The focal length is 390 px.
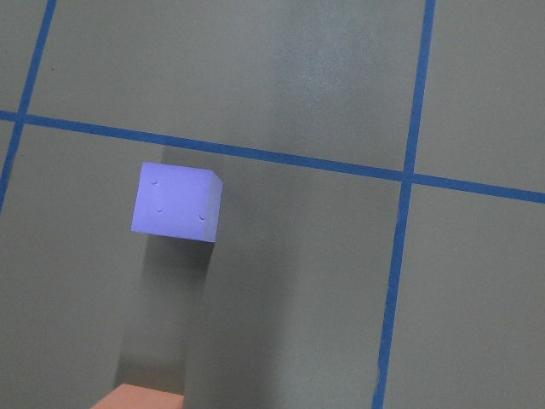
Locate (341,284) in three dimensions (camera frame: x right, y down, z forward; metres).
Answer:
(0.066, 0.078, 0.379)

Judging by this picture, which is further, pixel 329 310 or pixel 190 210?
pixel 329 310

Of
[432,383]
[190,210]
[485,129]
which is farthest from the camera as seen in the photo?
[485,129]

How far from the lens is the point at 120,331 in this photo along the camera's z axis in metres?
0.380

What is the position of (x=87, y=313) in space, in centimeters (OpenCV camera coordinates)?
(-18.1, 10.8, 38.3)

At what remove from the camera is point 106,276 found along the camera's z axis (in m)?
0.387

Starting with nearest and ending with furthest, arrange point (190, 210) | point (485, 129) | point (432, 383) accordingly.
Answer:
point (190, 210) < point (432, 383) < point (485, 129)

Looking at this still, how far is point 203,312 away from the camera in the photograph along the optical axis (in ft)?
1.245

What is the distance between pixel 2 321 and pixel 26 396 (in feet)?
0.249

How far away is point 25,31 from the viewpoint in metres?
0.424

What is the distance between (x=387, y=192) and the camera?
38.9 cm

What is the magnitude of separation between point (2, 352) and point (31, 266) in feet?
0.283

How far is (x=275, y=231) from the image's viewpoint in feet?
1.271

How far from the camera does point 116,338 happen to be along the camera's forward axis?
37.9 centimetres

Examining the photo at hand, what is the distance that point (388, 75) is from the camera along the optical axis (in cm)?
40.4

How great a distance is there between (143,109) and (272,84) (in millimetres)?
137

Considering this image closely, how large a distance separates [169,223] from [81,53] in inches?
9.06

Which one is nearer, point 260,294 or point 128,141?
point 260,294

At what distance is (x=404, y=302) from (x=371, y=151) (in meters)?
0.150

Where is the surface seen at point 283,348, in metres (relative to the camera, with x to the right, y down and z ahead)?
(0.011, 0.138, 0.373)

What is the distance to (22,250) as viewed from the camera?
1.290 ft

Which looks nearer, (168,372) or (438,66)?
(168,372)

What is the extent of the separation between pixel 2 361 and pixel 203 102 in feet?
1.060
